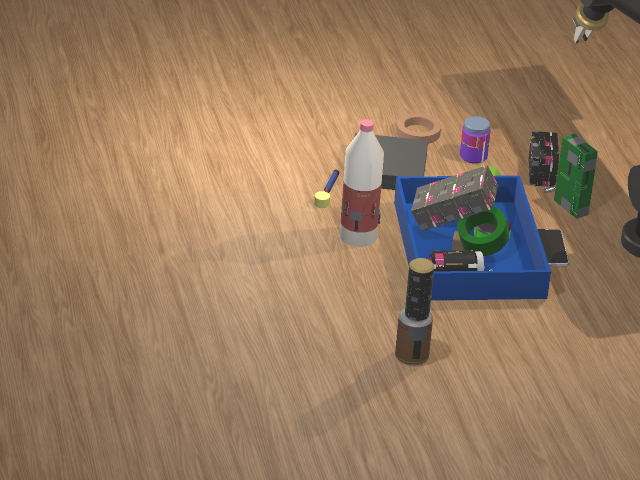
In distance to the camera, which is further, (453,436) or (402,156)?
(402,156)

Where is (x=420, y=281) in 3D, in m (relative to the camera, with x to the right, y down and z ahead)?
(0.211, 0.087, 4.460)

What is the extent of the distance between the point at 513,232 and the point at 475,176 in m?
0.210

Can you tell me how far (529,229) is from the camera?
16.255 ft

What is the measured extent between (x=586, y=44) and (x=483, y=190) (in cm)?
112.2

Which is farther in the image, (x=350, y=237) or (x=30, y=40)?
(x=30, y=40)

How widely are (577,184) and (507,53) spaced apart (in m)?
0.797

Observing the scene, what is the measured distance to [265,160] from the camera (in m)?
5.228

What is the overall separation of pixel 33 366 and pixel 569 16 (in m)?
2.134

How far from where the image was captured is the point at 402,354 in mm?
4567

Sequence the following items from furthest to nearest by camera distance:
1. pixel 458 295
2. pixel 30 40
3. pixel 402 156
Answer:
pixel 30 40 > pixel 402 156 > pixel 458 295

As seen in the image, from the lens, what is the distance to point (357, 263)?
4883 millimetres

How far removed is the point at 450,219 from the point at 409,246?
116 millimetres

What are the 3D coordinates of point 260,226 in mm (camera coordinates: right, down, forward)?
(-140, -32, 4988)

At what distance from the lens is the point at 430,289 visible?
4.486 m

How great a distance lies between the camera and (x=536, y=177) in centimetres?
518.3

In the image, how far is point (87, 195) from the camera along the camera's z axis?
505.7cm

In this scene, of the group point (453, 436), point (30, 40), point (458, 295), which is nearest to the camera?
point (453, 436)

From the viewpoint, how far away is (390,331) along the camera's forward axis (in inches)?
184.02

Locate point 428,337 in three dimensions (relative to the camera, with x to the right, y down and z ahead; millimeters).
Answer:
(233, 209, 4548)

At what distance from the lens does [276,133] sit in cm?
533.6

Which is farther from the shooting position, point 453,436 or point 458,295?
point 458,295

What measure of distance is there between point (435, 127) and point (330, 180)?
0.369 metres
